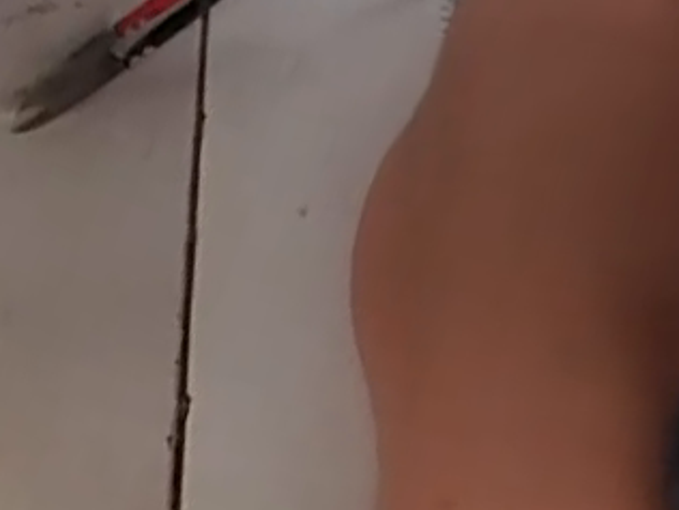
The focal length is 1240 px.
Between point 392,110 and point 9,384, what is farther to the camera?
point 392,110

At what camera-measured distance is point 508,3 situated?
0.31 metres

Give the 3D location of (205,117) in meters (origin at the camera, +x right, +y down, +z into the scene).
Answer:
(-0.040, -0.042, 0.374)

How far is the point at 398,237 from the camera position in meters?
0.30

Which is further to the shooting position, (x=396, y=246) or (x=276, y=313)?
(x=276, y=313)

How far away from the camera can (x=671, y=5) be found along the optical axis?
12.45 inches

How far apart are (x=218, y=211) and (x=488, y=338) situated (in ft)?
0.36

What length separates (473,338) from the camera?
27.6cm

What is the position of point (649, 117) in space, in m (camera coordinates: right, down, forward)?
(0.072, -0.033, 0.309)

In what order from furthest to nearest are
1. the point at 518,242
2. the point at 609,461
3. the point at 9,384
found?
the point at 9,384
the point at 518,242
the point at 609,461

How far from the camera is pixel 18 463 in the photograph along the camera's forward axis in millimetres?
311

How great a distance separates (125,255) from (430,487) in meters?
0.12

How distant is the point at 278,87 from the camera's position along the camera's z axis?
0.39 meters

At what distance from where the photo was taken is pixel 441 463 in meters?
0.26

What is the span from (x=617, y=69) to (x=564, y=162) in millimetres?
27

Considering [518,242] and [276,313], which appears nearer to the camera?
[518,242]

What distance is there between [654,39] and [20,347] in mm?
177

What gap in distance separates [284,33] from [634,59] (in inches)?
5.05

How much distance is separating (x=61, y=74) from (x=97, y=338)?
8.2 centimetres

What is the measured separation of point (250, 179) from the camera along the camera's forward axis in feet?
1.20

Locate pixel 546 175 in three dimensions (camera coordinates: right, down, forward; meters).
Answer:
(0.047, -0.019, 0.299)

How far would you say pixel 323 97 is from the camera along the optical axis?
38.9cm

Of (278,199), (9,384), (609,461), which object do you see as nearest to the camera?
(609,461)
